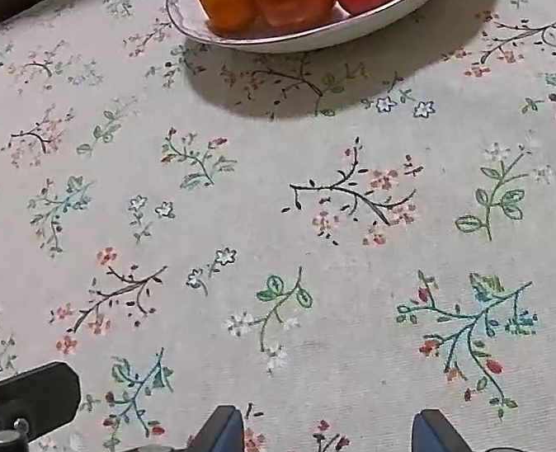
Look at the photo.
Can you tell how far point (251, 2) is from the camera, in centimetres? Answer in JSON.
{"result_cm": 30.1}
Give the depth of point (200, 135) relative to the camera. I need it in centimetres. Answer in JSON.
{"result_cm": 29.4}
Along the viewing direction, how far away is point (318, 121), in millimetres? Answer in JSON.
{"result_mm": 270}
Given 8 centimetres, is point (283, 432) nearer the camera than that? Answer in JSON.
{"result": false}
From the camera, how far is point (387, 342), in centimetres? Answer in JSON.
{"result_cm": 19.7}
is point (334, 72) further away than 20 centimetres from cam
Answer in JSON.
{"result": true}
